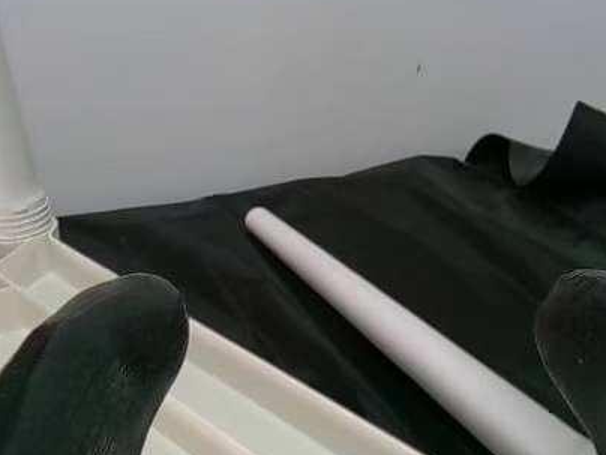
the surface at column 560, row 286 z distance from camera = 9.7 cm
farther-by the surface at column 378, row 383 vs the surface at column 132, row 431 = 30.4 cm
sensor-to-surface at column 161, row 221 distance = 56.3 cm
